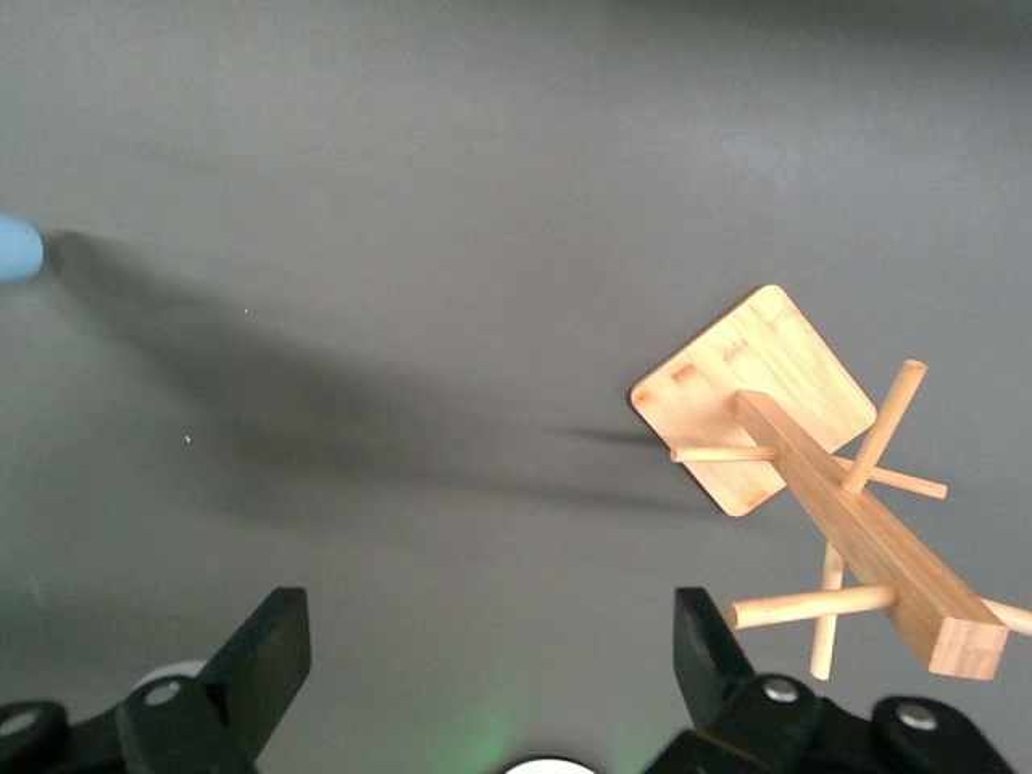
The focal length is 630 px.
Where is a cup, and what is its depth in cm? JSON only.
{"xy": [13, 250], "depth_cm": 55.6}
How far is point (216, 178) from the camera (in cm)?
56.2
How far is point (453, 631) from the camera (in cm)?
65.1
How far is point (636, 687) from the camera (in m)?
0.65
